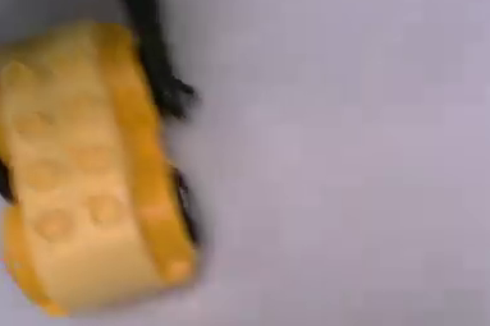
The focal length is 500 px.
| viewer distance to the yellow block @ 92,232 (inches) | 5.6 |
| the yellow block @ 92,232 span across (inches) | 1.8 |
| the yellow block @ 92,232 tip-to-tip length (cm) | 8.7 |
